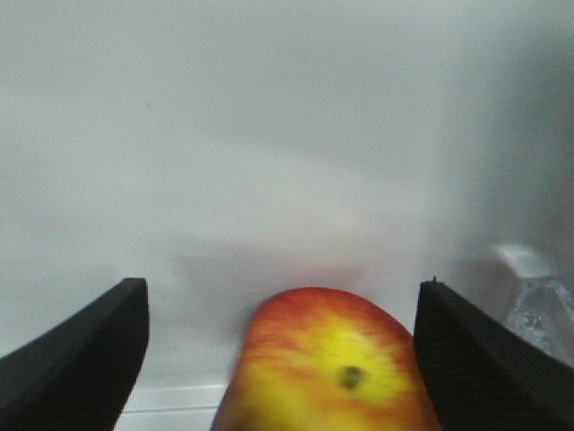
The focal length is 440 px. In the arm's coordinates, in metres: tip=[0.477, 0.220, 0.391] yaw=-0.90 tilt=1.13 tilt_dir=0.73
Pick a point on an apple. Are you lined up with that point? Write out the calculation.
Apple: pixel (327, 363)
Going straight down, the gripper lands at: (295, 350)
Offset right in the picture ~ 0.009 m
Offset up in the picture ~ -0.005 m
Picture right, in the arm's axes = (cos(yaw), sin(yaw)) = (cos(-0.90), sin(-0.90)) = (0.622, -0.783)
Picture up, in the arm's axes = (-sin(yaw), cos(yaw)) = (0.783, 0.622)
Move = offset right * picture right + offset up * picture up = 0.009 * (0.622, -0.783) + (-0.005) * (0.783, 0.622) = (0.002, -0.010) m
Target = tip + move = (0.477, 0.220) + (0.002, -0.010) = (0.479, 0.210) m
Length of the move = sqrt(0.002**2 + (-0.010)**2) = 0.010 m
Lined up (within 0.02 m)? 0.010 < 0.02, so yes
